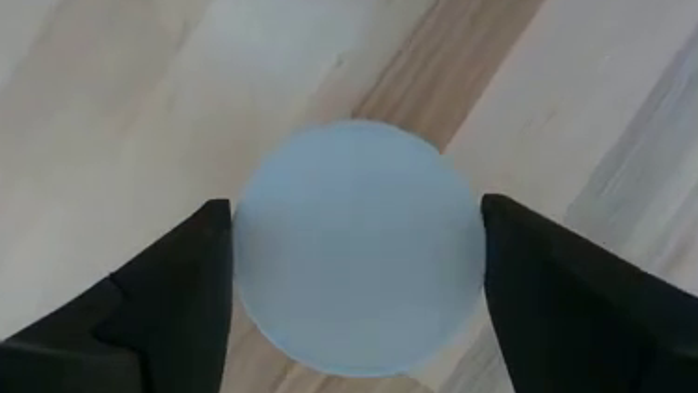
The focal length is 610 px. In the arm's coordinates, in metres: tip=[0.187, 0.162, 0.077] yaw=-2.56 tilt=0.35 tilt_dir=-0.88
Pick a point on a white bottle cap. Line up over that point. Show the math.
White bottle cap: at (358, 271)
Going straight down, the gripper lands at: (352, 228)
Offset right in the image ≈ 0.001 m
Offset up in the image ≈ -0.006 m
Image right, in the arm's axes = (cos(yaw), sin(yaw)) = (cos(-2.56), sin(-2.56)) = (-0.836, -0.549)
Image up, in the arm's axes = (-sin(yaw), cos(yaw)) = (0.549, -0.836)
Move = offset right × image right + offset up × image up = 0.001 × (-0.836, -0.549) + (-0.006) × (0.549, -0.836) = (-0.004, 0.004) m
New position = tip + move = (0.187, 0.162) + (-0.004, 0.004) = (0.183, 0.166) m
Length of the move = √((-0.004)² + 0.004²) = 0.006 m
Lined up already (within 0.02 m)? 0.006 < 0.02, so yes
